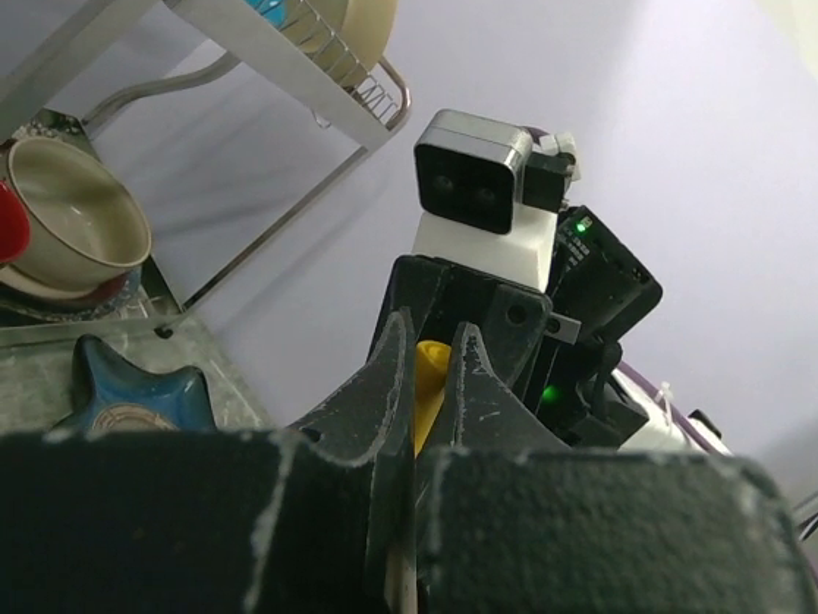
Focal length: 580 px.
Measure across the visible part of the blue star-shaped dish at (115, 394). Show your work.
Physical size ~ 13.5 cm
Edge pixels: (74, 383), (205, 383)
Apparent size = 205 - 74 = 131 px
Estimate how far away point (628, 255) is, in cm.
28.6
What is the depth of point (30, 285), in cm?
49.5
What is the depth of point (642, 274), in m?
0.29
